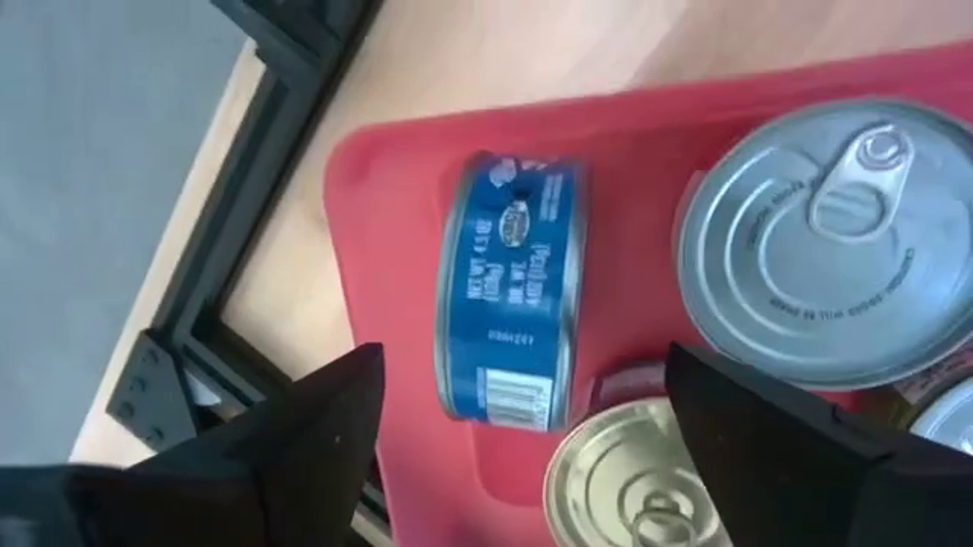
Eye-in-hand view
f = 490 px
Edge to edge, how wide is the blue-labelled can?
0.036 m
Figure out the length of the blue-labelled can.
0.076 m
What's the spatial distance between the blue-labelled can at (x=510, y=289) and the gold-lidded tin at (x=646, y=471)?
0.092 m
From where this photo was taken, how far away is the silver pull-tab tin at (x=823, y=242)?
0.148 m
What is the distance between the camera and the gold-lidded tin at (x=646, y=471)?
0.170 m
